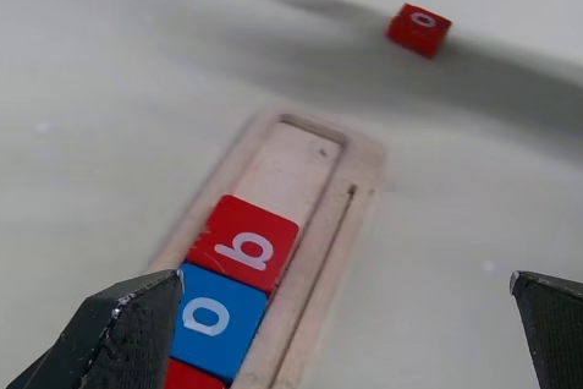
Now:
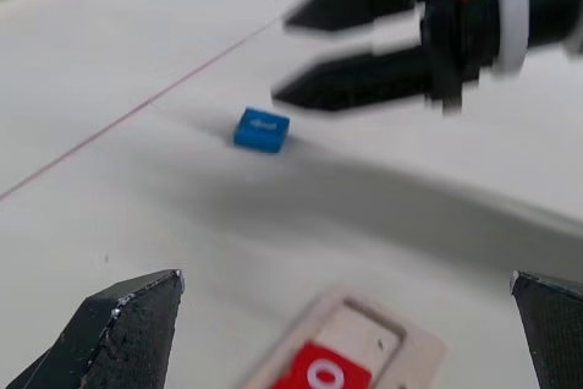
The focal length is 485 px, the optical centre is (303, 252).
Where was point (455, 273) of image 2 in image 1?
[387, 87]
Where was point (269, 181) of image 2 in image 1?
[174, 17]
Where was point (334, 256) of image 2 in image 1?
[259, 81]
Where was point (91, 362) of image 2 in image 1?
on the gripper
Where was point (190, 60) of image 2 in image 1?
out of view
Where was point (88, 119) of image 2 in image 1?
out of view
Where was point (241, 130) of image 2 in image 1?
out of view
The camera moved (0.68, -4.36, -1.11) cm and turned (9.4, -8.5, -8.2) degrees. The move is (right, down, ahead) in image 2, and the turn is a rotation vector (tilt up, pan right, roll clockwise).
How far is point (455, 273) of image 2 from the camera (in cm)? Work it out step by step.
Same point in image 1: (387, 87)
Lens distortion: small
Without the rotation = (387, 87) rotated by (-9.4, 8.5, 8.2) degrees = (476, 186)
Shift in y = 186 - 273 = -87 px
Pixels from centre = 186 - 252 = -66 px
Depth = (focal length * move down - pixels from centre * move ahead) / shift = (485 * (-4.36) - (-66) * (-1.11)) / (-87) = (-2114.6 - 73.26) / (-87) = -2187.86 / (-87) = 25.1 cm
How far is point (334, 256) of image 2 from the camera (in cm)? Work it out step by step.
Same point in image 1: (259, 81)
Lens distortion: small
Without the rotation = (259, 81) rotated by (-9.4, 8.5, 8.2) degrees = (350, 167)
Shift in y = 167 - 256 = -89 px
Pixels from centre = 167 - 252 = -85 px
Depth = (focal length * move down - pixels from centre * move ahead) / shift = (485 * (-4.36) - (-85) * (-1.11)) / (-89) = (-2114.6 - 94.35) / (-89) = -2208.95 / (-89) = 24.8 cm
